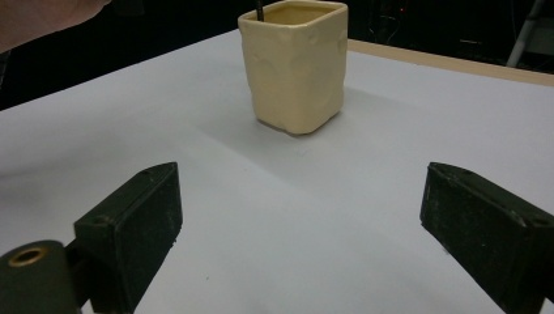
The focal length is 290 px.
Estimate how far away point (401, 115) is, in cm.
30.3
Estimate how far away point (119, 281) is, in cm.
6.0
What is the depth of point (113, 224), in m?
0.06
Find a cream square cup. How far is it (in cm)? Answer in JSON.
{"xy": [294, 42], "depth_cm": 22.8}
